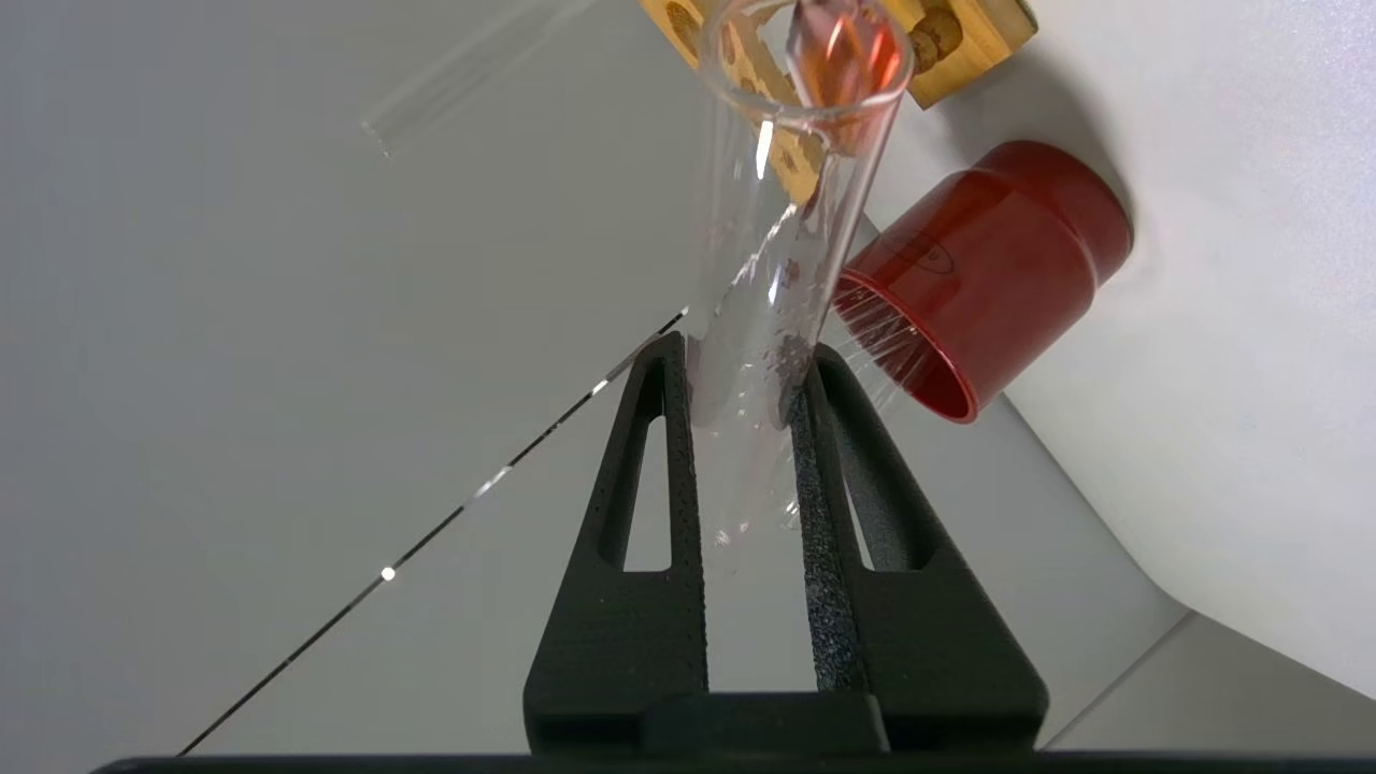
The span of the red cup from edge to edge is 73 mm.
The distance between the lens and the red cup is 247 mm.
